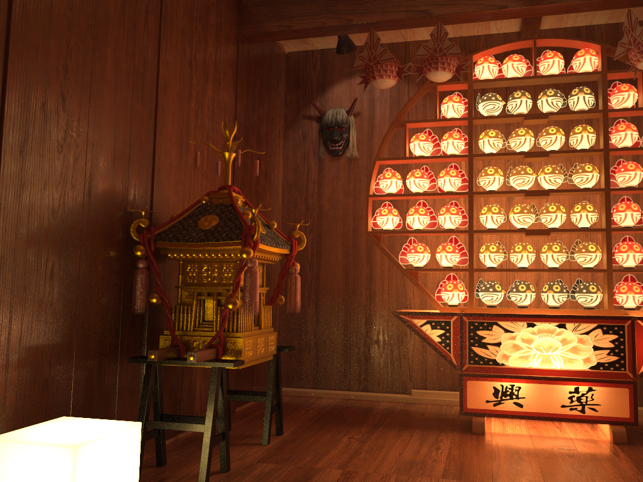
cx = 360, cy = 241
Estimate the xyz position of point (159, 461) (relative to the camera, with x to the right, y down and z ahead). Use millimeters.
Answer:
(-821, 903, 2271)

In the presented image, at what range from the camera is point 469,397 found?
2961 mm

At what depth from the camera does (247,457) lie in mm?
2410

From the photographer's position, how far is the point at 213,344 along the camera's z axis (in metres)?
2.26

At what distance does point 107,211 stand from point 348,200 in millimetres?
2011

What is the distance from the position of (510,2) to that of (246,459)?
2683 mm

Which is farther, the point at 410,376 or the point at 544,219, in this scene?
the point at 410,376

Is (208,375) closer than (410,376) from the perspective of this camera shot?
Yes

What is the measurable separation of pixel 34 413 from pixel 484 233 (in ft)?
7.56

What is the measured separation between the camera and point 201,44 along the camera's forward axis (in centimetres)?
297

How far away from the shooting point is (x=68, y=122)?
6.63ft

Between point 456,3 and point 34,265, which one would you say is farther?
point 456,3

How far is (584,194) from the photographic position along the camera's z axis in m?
3.11

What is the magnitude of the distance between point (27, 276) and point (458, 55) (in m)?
2.27

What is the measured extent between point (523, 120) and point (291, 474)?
7.46 ft

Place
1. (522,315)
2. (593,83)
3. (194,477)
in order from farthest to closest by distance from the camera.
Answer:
(593,83)
(522,315)
(194,477)

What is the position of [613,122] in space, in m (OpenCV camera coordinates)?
(1.66, -0.78, 3.64)

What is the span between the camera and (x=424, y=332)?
9.99ft

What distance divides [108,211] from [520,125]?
269 cm

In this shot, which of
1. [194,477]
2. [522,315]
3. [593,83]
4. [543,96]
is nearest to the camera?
[194,477]

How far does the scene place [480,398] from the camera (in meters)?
2.95

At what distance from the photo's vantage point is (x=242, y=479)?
2.13 metres

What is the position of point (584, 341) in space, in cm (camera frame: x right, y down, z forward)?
(115, 52, 286)
